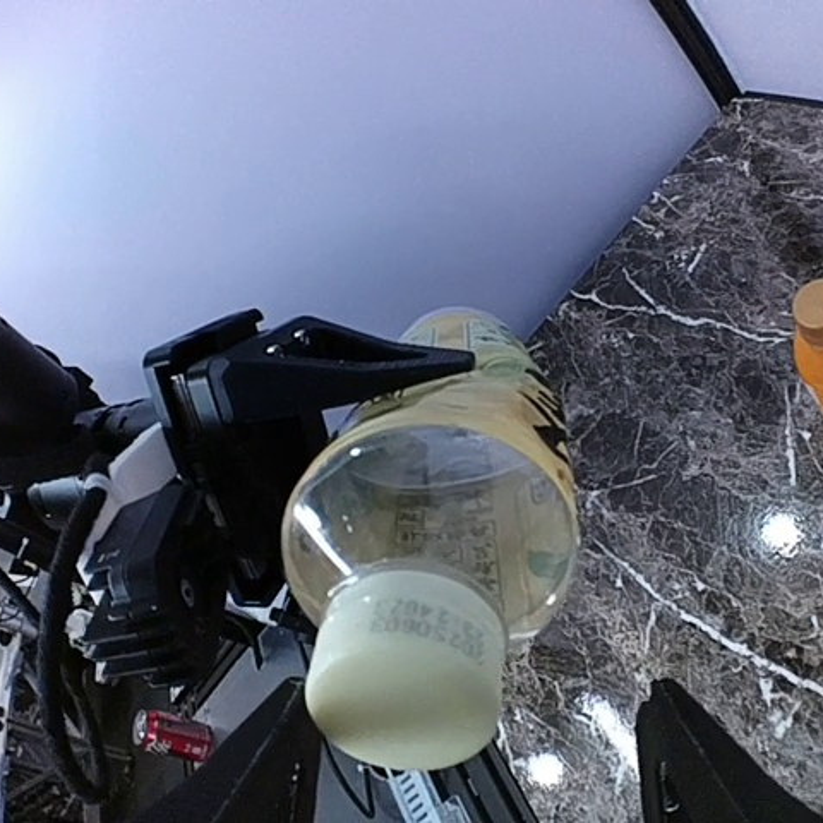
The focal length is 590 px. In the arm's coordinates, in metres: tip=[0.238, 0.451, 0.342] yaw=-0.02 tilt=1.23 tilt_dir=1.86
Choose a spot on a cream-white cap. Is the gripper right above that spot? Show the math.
Cream-white cap: at (405, 688)
Going straight down, the gripper lands at: (481, 710)
Offset right in the image ≈ 0.005 m (measured parallel to the ground, though from here the point appears left of the landing spot)
Offset up in the image ≈ -0.001 m
Image right, in the arm's axes = (cos(yaw), sin(yaw)) = (cos(-0.02), sin(-0.02)) = (1.000, -0.020)
Image up, in the arm's axes = (-sin(yaw), cos(yaw)) = (0.020, 1.000)
Move = offset right × image right + offset up × image up = 0.005 × (1.000, -0.020) + (-0.001) × (0.020, 1.000) = (0.005, -0.001) m
Goal = tip + move = (0.238, 0.451) + (0.005, -0.001) = (0.243, 0.450) m
Distance to move = √(0.005² + (-0.001)²) = 0.005 m
Lined up (within 0.02 m)? 0.005 < 0.02, so yes
